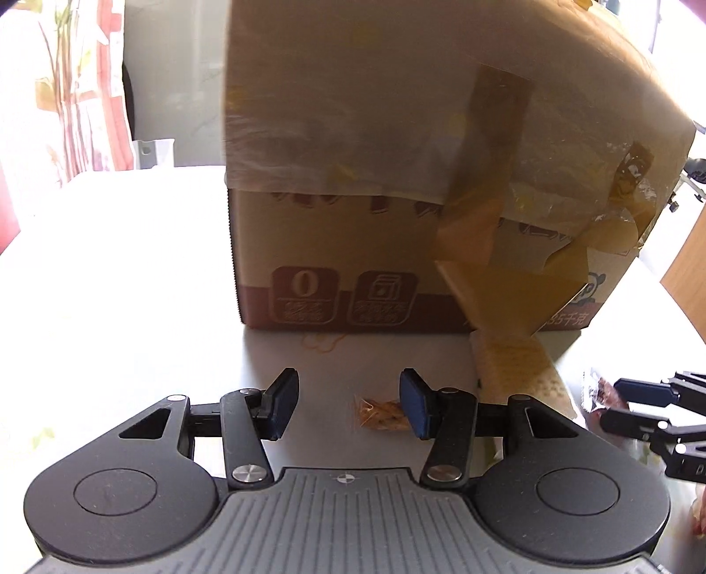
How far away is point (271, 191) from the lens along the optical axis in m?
0.137

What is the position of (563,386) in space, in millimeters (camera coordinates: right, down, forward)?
(120, 49, 149)

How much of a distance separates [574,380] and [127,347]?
1.043ft

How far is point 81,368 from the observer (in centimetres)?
15.6

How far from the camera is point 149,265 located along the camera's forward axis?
0.232m

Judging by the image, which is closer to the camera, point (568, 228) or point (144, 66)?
point (568, 228)

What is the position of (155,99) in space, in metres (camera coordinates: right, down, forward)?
(-0.770, -0.801, 0.984)

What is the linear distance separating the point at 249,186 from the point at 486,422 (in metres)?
0.130

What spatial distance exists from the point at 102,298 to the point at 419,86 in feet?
0.806

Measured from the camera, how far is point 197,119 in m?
1.116

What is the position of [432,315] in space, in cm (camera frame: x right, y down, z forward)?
(5.5, 1.1, 20.5)

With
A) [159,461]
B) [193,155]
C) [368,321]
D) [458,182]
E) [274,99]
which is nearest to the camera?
[159,461]

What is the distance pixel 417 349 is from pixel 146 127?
142.3 centimetres

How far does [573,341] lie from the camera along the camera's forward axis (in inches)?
9.27

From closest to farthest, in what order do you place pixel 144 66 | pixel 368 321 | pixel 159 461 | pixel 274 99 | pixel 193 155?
1. pixel 159 461
2. pixel 274 99
3. pixel 368 321
4. pixel 144 66
5. pixel 193 155

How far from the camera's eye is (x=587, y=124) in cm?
11.5

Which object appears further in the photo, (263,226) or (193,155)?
(193,155)

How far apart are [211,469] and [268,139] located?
0.490 feet

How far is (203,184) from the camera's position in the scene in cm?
34.3

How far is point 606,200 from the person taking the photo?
0.147m

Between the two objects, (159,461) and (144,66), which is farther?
(144,66)

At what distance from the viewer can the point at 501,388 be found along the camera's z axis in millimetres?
158

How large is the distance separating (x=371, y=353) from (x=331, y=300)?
43 millimetres
